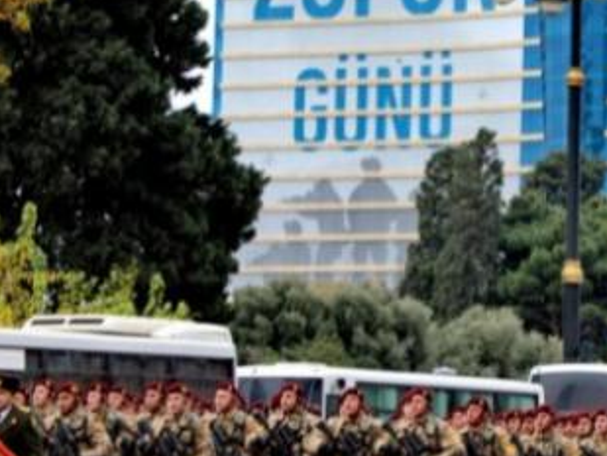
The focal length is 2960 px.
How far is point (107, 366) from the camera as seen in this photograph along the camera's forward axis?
33.7 metres

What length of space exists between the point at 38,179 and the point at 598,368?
18.7m

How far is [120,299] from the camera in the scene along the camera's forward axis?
50.7 meters

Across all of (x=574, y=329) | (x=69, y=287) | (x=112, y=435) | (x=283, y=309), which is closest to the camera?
(x=112, y=435)

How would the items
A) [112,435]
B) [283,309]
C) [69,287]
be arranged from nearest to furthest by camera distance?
[112,435] < [69,287] < [283,309]

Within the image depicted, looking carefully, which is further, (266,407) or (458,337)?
(458,337)

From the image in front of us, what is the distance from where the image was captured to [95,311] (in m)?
50.1

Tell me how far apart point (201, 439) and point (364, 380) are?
10.7 metres

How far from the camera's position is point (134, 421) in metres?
25.3

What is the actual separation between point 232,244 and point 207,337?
76.0 ft

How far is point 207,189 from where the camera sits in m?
57.9

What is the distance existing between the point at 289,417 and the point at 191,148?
3230cm

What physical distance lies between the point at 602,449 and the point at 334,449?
143 inches

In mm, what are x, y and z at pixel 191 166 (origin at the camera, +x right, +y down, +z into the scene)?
(-2146, -1187, 56834)

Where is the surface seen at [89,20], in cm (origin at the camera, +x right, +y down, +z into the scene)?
(-406, -394, 5633)

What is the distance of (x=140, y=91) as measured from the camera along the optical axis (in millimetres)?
56269

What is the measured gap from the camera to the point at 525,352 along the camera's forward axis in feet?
256

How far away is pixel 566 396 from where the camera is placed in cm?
3888

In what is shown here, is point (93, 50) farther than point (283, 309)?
No

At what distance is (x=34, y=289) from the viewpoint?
49772 millimetres

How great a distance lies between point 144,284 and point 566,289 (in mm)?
23890

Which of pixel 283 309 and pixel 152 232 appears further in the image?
pixel 283 309

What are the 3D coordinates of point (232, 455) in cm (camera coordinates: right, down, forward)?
(-59, 189, 2472)
